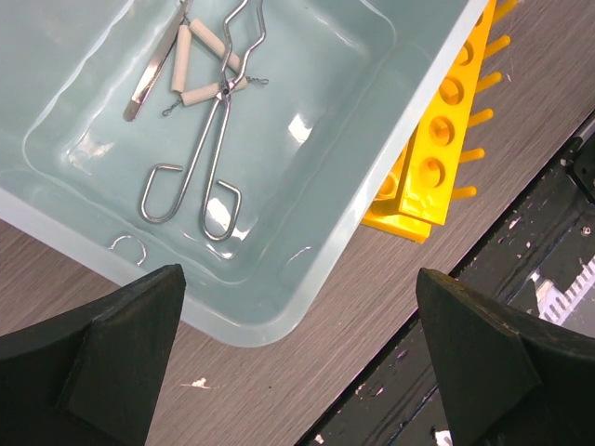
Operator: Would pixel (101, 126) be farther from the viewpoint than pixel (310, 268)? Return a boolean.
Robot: true
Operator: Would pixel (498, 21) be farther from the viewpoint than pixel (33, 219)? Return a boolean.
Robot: true
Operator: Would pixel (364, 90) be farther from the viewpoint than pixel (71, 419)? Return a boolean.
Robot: true
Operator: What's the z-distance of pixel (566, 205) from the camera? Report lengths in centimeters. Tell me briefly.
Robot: About 42.7 centimeters.
